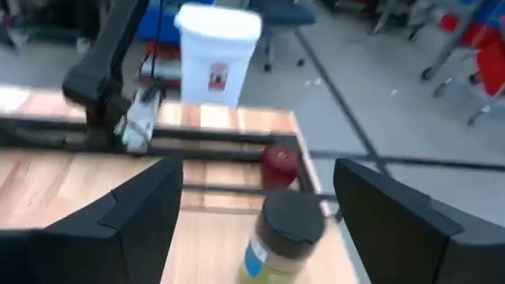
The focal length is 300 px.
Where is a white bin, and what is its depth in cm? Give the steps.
Location: (216, 54)
Opposite edges: (180, 50), (249, 60)
Apparent size = √((249 - 180)² + (60 - 50)²) = 70 px
True size ≈ 38.3 cm
Depth = focal length · true size / apparent size = 300 · 38.3 / 70 = 164.1 cm
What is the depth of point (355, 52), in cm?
319.4
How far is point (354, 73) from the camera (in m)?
2.77
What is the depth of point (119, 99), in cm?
49.6
